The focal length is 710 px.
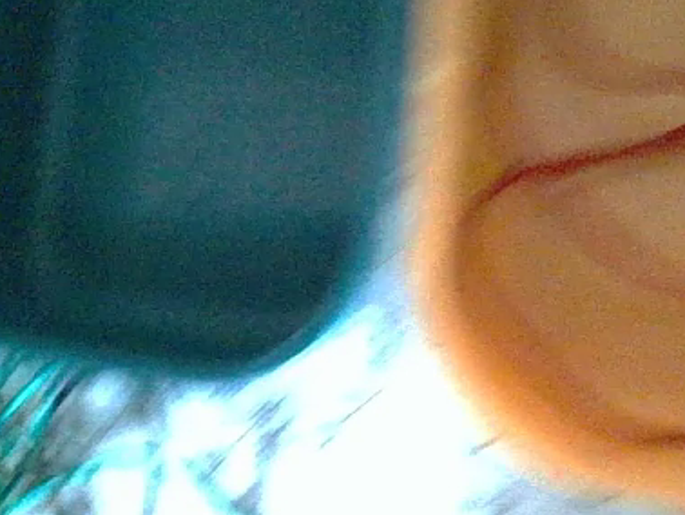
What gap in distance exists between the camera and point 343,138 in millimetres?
238

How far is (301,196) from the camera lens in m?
0.240

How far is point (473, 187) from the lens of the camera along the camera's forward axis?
0.573 ft

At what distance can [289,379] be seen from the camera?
237mm

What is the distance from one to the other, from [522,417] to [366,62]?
134 millimetres

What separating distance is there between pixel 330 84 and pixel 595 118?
84 mm

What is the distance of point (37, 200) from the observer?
0.842ft

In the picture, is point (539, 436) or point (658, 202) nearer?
point (539, 436)

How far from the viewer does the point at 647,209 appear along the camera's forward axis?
0.211 meters

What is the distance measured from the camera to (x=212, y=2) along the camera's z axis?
25.8 centimetres

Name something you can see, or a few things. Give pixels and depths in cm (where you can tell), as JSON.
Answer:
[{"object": "orange tub", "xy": [546, 407], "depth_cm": 15.9}, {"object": "red cable", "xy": [636, 153]}]

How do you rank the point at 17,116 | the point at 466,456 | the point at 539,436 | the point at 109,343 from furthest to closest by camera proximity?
the point at 17,116, the point at 466,456, the point at 109,343, the point at 539,436

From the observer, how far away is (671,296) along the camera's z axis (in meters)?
0.206

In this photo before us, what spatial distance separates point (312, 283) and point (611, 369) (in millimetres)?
94

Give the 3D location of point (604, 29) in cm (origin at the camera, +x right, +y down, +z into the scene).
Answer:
(7.7, -6.7, 22.0)

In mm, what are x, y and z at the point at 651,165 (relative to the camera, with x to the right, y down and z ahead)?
(88, -26, 212)

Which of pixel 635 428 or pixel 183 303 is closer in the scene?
pixel 635 428

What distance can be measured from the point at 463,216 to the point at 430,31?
4.3 centimetres
